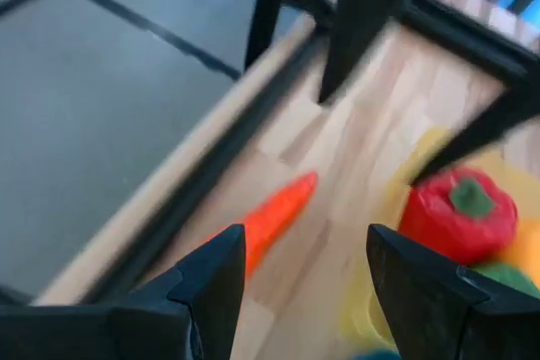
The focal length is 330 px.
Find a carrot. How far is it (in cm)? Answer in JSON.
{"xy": [276, 213], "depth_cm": 25.0}
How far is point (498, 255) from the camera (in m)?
0.225
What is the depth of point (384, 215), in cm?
29.9
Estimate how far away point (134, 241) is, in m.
0.226
